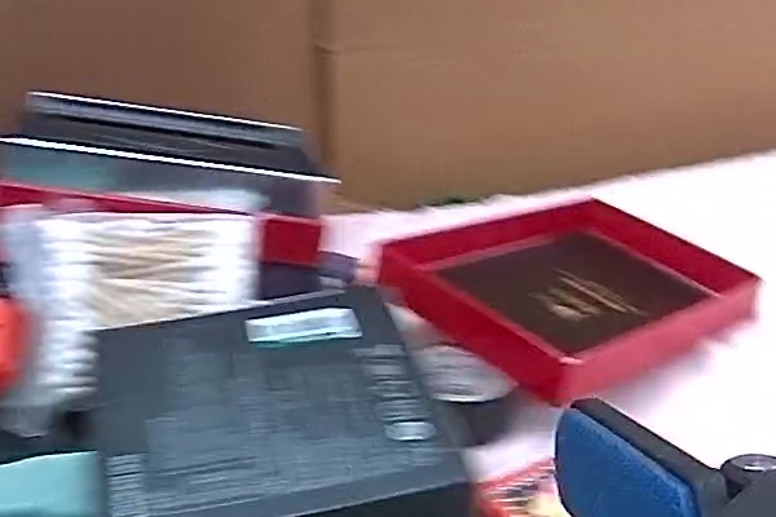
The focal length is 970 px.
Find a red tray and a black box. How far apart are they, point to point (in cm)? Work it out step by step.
Red tray: pixel (414, 268), depth ≈ 34.5 cm
Black box: pixel (277, 460), depth ≈ 24.3 cm
Difference in the image plane ≈ 6.5 cm
Depth difference = 34.5 - 24.3 = 10.2 cm
Distance = √(difference in the image plane² + depth difference²) = √(6.5² + 10.2²) = 12.1 cm
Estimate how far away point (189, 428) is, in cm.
25.7
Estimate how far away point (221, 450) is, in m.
0.249
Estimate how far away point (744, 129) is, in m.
0.562
